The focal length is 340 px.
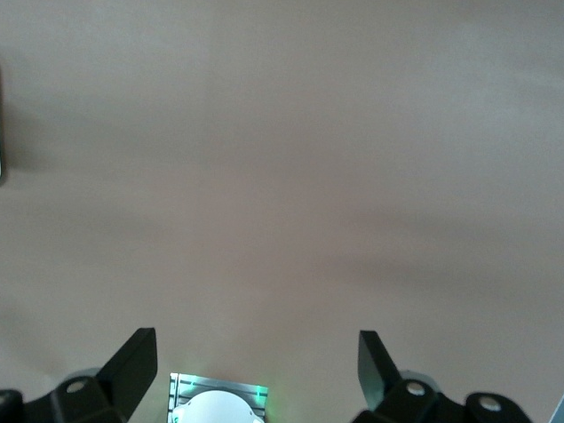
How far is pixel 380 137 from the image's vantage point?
531 millimetres

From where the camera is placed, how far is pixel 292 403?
684 millimetres

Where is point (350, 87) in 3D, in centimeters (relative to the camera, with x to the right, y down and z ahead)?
(10.2, -18.5, 51.2)

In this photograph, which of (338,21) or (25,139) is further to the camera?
(25,139)

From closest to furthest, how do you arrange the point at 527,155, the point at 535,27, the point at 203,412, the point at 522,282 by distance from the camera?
the point at 535,27 → the point at 527,155 → the point at 522,282 → the point at 203,412

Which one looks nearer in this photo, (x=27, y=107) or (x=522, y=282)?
(x=27, y=107)

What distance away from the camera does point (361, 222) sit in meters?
0.572

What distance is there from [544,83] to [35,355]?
1.004 meters

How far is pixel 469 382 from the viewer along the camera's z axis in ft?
2.156

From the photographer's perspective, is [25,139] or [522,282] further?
[522,282]

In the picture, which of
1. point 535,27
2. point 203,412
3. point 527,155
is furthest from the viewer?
point 203,412

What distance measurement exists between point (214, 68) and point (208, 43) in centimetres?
3.6

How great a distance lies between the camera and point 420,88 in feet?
1.672

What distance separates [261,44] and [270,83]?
0.055 m

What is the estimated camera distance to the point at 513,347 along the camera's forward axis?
0.633m

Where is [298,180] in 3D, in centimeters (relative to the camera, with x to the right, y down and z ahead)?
(2.7, -4.9, 55.5)

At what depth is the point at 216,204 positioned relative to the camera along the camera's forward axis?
1.872 feet

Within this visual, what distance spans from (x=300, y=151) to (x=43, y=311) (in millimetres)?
561

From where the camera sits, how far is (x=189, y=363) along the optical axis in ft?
2.177

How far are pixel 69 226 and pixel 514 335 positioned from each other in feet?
2.698

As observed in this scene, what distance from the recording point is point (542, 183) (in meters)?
0.545

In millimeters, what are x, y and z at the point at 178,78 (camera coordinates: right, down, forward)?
(-155, -199, 516)

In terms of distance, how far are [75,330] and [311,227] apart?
1.608 feet
